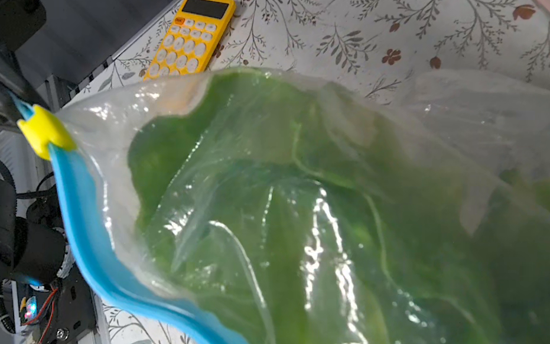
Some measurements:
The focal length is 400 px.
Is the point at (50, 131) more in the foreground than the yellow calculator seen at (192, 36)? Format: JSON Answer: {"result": true}
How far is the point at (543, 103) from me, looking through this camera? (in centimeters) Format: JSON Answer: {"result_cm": 31.0}
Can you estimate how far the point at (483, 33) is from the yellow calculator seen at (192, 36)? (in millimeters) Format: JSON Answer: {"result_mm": 311}
